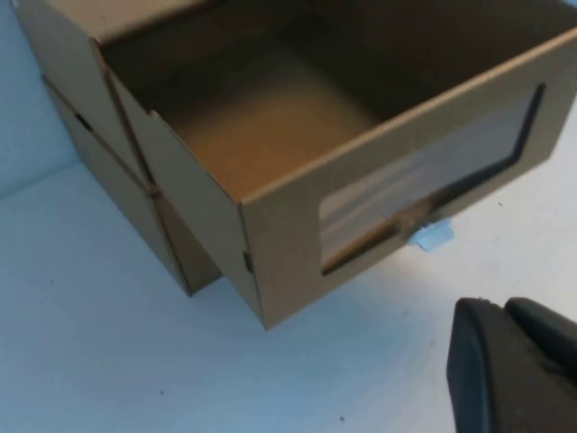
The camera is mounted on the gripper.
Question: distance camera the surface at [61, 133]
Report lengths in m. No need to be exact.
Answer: 0.57 m

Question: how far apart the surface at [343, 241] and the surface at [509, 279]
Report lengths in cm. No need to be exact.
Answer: 21 cm

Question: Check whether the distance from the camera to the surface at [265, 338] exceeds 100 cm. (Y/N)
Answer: N

